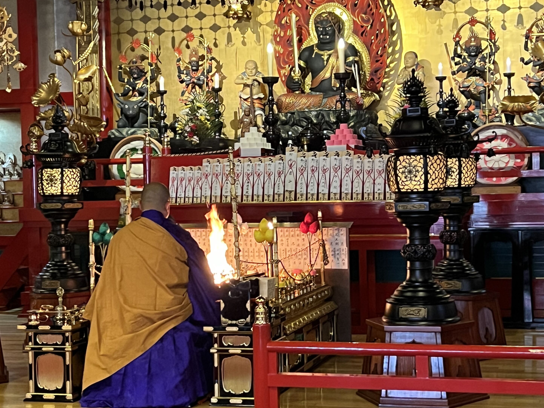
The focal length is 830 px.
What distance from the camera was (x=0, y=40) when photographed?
5645mm

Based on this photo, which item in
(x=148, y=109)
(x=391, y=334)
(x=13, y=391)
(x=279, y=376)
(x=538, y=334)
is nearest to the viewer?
(x=279, y=376)

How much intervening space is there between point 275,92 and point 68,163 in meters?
5.29

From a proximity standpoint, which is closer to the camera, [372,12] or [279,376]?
[279,376]

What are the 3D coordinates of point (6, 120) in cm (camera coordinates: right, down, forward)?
(-331, -104, 1037)

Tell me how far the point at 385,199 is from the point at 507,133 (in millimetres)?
1615

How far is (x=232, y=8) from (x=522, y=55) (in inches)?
138

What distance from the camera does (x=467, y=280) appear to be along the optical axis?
5.26 m

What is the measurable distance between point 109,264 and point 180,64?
6535mm

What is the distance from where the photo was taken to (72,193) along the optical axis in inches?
227

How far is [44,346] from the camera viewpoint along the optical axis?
180 inches

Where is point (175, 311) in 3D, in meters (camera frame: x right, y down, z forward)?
(-0.50, 0.56, 4.35)

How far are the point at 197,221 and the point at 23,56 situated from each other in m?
4.30

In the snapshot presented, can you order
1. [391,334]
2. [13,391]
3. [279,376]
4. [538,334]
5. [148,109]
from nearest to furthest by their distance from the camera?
[279,376]
[391,334]
[13,391]
[538,334]
[148,109]

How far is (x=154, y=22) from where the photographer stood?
37.1 feet

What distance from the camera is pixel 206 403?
439 centimetres

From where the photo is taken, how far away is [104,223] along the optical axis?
21.6ft

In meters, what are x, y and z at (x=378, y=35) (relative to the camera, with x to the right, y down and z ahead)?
(1.31, -2.08, 10.23)

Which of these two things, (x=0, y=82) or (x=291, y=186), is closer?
(x=291, y=186)

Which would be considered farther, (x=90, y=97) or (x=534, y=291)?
(x=90, y=97)

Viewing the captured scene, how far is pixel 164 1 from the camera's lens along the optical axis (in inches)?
441

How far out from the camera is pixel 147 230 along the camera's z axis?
4.42 meters

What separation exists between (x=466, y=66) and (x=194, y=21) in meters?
3.82
